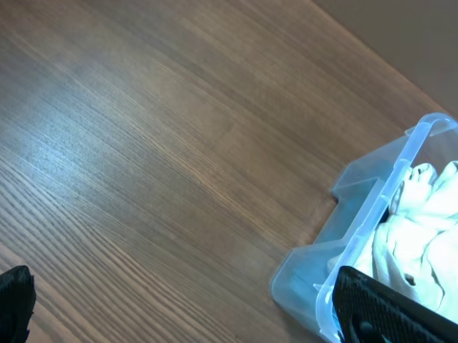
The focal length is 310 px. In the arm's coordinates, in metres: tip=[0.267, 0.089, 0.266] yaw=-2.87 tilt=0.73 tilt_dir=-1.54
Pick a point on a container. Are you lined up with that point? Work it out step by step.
Container: pixel (437, 143)
Where the gripper would land if it went straight down: (134, 259)
Error right in the image: about 0.330 m
Error up in the image: about 0.131 m
Image right, in the arm's axes = (cos(yaw), sin(yaw)) = (cos(-2.87), sin(-2.87)) = (-0.963, -0.268)
Image up, in the arm's axes = (-sin(yaw), cos(yaw)) = (0.268, -0.963)
Move = error right * image right + error up * image up = 0.330 * (-0.963, -0.268) + 0.131 * (0.268, -0.963) = (-0.283, -0.215) m
Target = tip + move = (0.267, 0.089) + (-0.283, -0.215) = (-0.016, -0.126) m
Length of the move = sqrt((-0.283)^2 + (-0.215)^2) = 0.355 m
Lined up (within 0.02 m)? 0.355 >= 0.02, so no
